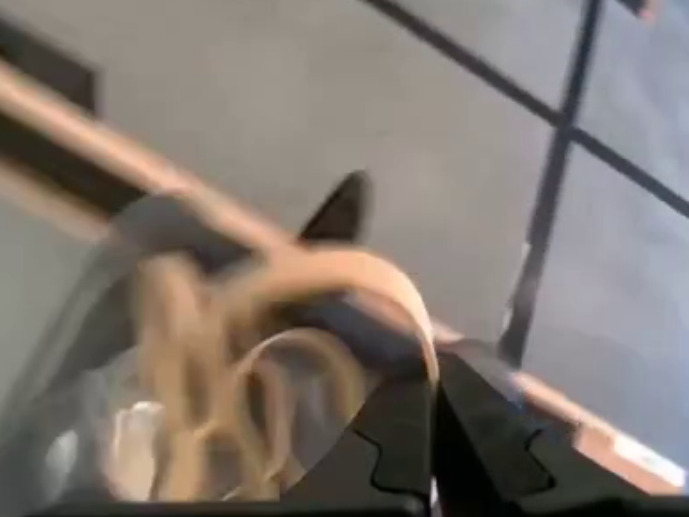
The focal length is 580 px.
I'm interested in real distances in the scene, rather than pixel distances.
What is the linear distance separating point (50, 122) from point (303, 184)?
1.08m

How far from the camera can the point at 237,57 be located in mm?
1452

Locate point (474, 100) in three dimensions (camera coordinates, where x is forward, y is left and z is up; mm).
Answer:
(1703, -384, 462)

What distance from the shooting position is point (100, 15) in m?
1.36

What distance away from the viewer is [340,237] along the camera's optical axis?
32.2cm

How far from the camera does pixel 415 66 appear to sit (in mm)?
1670

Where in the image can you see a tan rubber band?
(328, 289)

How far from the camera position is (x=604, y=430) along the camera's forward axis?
14.88 inches

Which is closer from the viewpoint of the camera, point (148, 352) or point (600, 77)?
point (148, 352)

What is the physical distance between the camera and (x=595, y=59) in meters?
2.01

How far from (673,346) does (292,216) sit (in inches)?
46.53

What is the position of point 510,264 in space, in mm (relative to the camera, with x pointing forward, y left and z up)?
(1531, -444, -17)

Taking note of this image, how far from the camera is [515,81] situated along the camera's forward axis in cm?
180.5

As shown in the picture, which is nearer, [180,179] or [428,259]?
[180,179]

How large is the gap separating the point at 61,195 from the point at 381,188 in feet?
3.92

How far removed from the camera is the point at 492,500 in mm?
63

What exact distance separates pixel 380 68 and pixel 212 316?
4.765ft

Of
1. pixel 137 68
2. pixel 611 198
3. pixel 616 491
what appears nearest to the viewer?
pixel 616 491
